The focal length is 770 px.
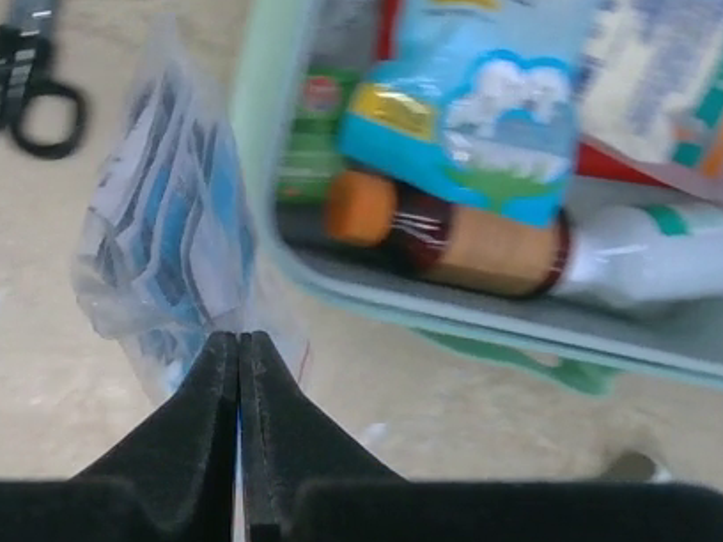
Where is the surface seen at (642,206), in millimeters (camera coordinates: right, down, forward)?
(121, -28, 358)

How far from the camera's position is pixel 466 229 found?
1.015ft

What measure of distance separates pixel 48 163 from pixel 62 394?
0.338ft

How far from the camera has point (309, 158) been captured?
31.0 centimetres

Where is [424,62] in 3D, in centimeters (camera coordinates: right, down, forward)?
(2.2, -7.8, 29.5)

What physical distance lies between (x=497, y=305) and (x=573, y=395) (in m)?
0.12

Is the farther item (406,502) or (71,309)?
(71,309)

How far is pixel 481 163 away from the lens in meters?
0.30

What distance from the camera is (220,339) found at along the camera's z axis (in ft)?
0.44

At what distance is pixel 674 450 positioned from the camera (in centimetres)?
44.0

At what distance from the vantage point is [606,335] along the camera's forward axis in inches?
12.48

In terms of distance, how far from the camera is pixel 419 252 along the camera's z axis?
0.31 meters

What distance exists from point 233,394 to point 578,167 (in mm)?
284

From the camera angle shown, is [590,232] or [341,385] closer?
[590,232]

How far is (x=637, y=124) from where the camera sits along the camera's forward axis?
1.104 feet

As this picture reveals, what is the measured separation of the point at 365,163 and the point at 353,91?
0.101 ft

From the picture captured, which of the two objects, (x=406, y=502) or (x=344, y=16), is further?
(x=344, y=16)

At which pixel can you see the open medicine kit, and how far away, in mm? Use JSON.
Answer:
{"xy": [615, 342], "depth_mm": 315}
